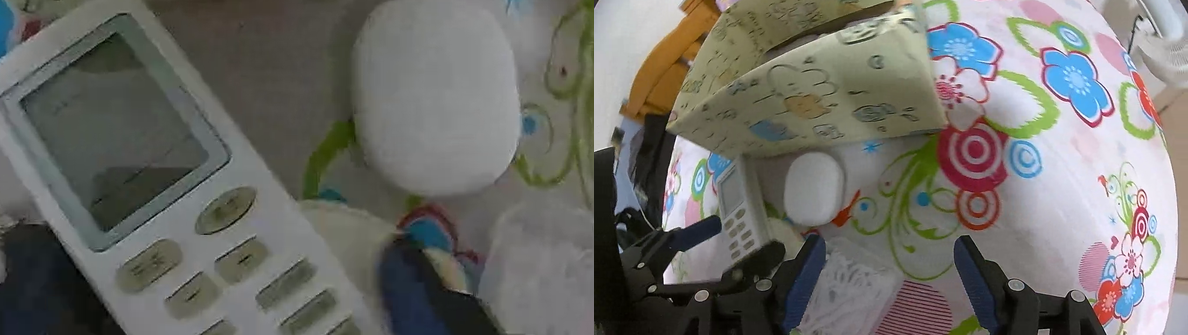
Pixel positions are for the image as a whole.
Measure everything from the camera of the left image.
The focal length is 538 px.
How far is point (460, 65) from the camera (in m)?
0.129
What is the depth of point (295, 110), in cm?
14.1
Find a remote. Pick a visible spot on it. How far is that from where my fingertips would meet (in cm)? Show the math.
Where the fingertips would meet: at (218, 235), depth ≈ 13.1 cm
Remote: at (188, 236), depth ≈ 10.4 cm
Ahead = object depth - fingertip depth = 10.4 - 13.1 = -2.7 cm
Right of the fingertips ≈ -0.6 cm
Down from the fingertips ≈ -0.7 cm
Total distance = √(ahead² + right² + down²) = √((-2.7)² + (-0.6)² + (-0.7)²) = 2.9 cm
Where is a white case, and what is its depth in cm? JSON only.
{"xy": [433, 87], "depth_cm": 12.8}
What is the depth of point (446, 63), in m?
0.129
